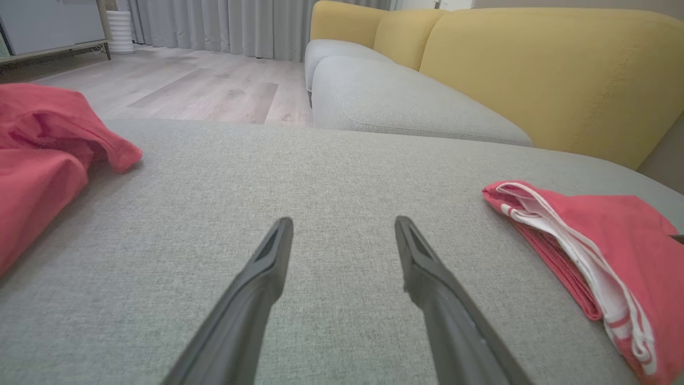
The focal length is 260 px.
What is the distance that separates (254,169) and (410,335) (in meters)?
0.207

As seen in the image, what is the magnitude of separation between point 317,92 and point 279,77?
1.464 meters

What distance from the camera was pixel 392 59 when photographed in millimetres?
1969

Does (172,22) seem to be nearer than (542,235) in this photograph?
No

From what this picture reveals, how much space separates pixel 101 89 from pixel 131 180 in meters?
1.969

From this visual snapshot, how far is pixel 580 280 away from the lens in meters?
0.188

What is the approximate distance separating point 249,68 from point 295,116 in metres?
1.418

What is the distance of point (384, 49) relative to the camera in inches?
86.40

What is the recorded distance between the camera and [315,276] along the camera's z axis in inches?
6.81

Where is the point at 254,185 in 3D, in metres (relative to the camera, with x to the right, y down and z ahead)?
(-0.081, -0.018, 0.243)

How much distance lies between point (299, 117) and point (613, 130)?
1373 mm

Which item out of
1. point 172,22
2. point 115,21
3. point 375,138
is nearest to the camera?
point 375,138

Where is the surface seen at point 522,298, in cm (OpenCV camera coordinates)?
(12.9, 6.6, 18.2)

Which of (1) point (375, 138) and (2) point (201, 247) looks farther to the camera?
(1) point (375, 138)

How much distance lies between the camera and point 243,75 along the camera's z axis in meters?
2.279

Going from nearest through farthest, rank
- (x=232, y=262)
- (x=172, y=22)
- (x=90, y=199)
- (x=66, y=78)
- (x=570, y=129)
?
(x=232, y=262) < (x=90, y=199) < (x=570, y=129) < (x=66, y=78) < (x=172, y=22)

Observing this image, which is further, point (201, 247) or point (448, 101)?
point (448, 101)

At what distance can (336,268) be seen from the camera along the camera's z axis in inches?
7.08

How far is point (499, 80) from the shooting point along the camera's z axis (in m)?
0.909

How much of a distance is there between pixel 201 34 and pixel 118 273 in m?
3.877

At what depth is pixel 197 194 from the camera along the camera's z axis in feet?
0.732

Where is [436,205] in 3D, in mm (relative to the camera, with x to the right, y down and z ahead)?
(92, 1, 252)

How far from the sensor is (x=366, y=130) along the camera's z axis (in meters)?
0.607
